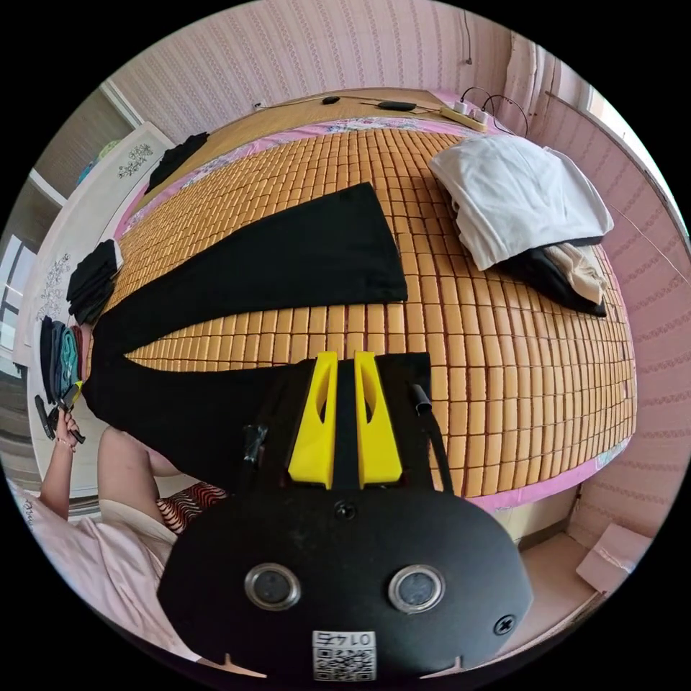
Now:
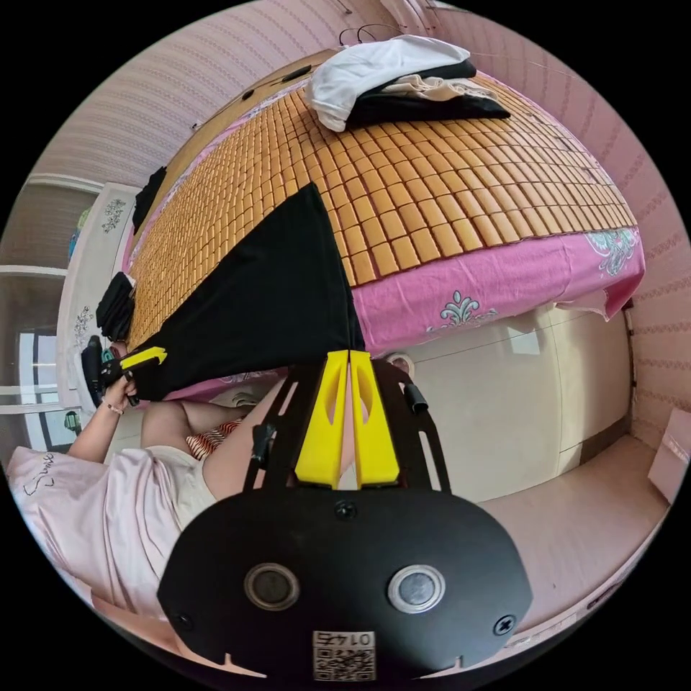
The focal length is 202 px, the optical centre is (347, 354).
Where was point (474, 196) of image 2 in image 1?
[552, 432]
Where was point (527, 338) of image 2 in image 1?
hidden
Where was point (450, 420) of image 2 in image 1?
hidden
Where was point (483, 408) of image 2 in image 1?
hidden
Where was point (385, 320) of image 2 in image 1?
hidden
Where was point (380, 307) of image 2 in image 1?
hidden
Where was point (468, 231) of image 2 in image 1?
[534, 468]
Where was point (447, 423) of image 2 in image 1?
hidden
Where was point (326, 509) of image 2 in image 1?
on the gripper
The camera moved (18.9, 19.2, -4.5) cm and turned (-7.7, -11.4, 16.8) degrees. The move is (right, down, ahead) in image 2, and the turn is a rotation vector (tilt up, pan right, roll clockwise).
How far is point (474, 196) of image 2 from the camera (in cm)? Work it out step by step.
Same point in image 1: (552, 432)
Lens distortion: too large to triangulate
Depth: about 17.6 cm
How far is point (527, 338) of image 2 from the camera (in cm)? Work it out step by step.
Same point in image 1: hidden, so can't triangulate
Depth: about 59.9 cm
